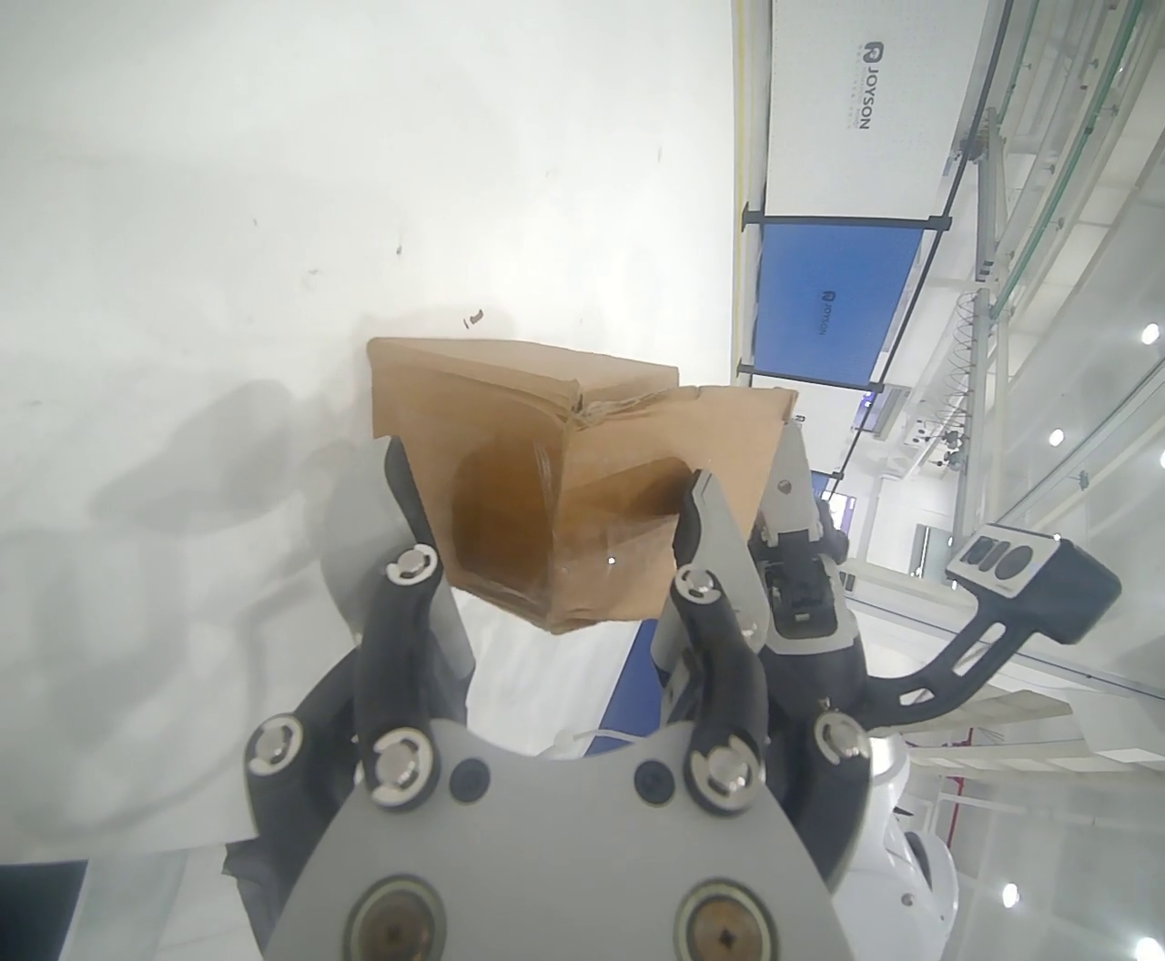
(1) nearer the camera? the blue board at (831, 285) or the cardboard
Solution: cardboard
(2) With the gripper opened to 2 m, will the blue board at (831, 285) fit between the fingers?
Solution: Yep
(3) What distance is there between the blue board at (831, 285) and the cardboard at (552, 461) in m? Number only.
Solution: 3.69
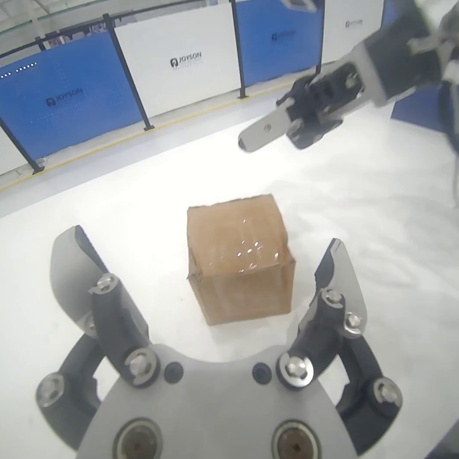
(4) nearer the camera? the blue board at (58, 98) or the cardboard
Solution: cardboard
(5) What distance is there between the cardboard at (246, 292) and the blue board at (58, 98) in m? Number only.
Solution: 3.08
